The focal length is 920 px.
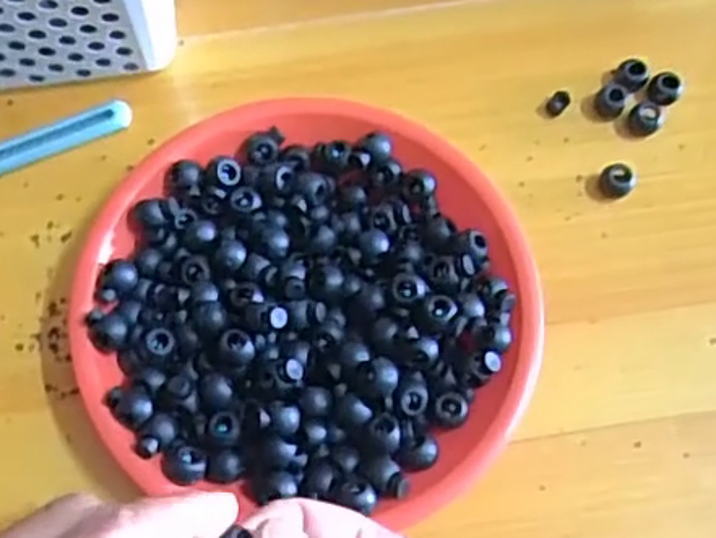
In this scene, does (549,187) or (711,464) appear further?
(549,187)

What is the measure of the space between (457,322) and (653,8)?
0.683 ft

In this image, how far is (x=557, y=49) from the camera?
46.8 cm

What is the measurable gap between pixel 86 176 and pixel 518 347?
21.8cm

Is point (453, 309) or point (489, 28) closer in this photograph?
point (453, 309)

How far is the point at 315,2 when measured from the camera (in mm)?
487

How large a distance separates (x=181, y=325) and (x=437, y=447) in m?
0.12

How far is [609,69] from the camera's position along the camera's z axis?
464mm

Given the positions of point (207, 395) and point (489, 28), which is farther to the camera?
point (489, 28)

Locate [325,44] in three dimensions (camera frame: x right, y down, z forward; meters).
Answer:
(-0.017, -0.115, 0.479)

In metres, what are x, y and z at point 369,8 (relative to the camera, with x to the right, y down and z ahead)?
(0.006, -0.135, 0.486)

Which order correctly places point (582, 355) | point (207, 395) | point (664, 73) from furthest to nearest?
point (664, 73)
point (582, 355)
point (207, 395)

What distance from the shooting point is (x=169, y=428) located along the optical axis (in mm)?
369

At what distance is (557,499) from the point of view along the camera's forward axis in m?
0.39

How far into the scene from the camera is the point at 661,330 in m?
0.42

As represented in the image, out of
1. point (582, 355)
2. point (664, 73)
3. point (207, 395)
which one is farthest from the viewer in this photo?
point (664, 73)

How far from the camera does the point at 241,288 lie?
396 millimetres

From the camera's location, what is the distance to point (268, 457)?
372 millimetres

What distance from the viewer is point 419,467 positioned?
0.38 meters

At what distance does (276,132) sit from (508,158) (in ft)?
0.37

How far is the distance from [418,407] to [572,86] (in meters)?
0.18

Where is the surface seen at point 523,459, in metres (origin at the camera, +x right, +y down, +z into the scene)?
(0.071, 0.082, 0.398)

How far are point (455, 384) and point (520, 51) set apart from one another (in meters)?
0.18
